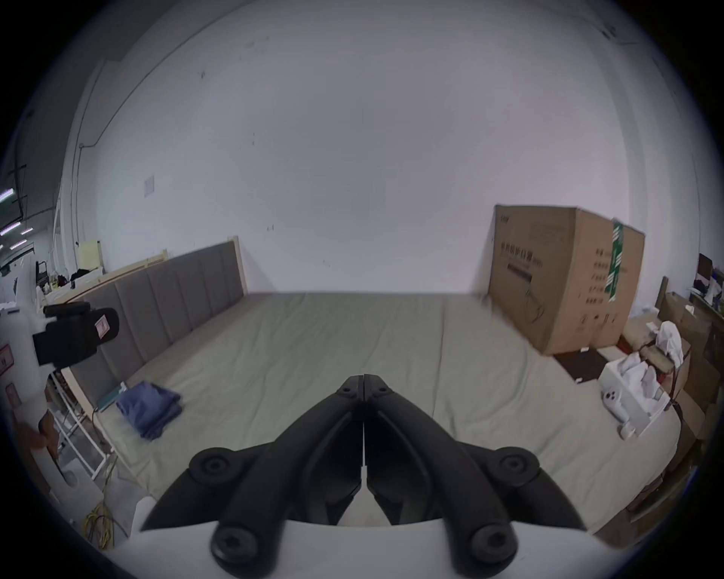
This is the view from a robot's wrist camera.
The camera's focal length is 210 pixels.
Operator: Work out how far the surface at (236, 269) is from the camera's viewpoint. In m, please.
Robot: 1.180 meters
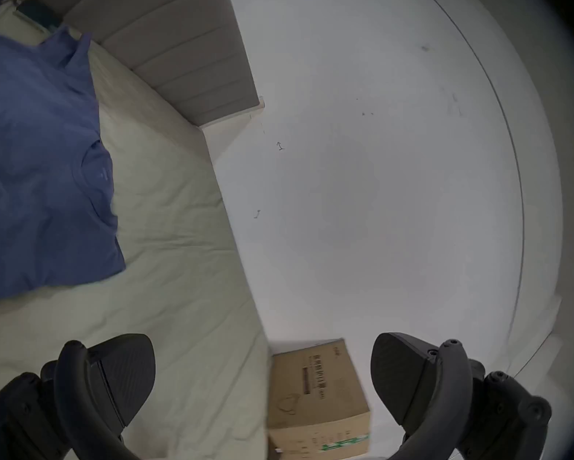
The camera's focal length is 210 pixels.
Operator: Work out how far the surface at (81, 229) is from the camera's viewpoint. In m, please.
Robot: 0.211 meters
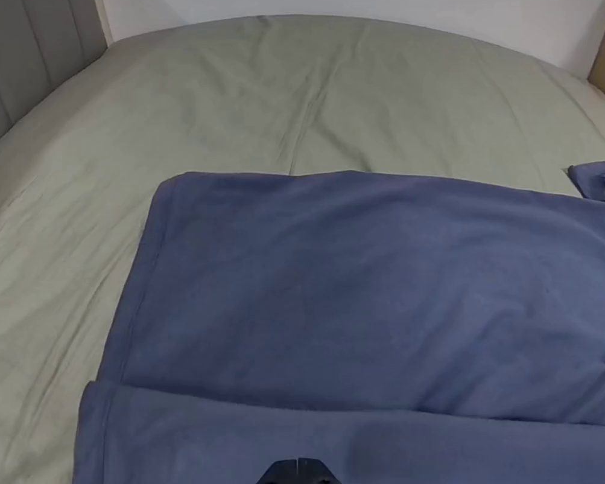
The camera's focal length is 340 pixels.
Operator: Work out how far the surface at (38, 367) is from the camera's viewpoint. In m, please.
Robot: 0.174 meters
